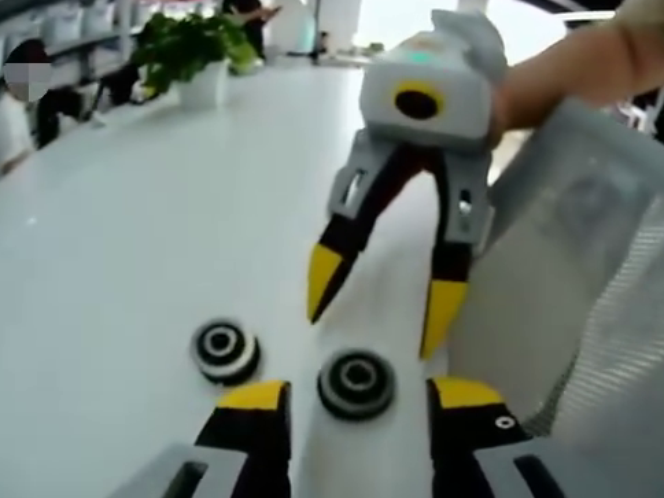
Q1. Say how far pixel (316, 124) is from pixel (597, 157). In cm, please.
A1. roughly 50.4 cm

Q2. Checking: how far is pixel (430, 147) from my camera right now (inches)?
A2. It's roughly 6.6 in from the lens.

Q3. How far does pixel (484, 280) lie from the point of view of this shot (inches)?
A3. I'd estimate 9.2 in.

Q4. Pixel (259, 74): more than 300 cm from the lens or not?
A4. No

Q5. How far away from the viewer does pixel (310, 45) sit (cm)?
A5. 170.6 cm.

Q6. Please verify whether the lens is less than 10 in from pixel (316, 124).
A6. No

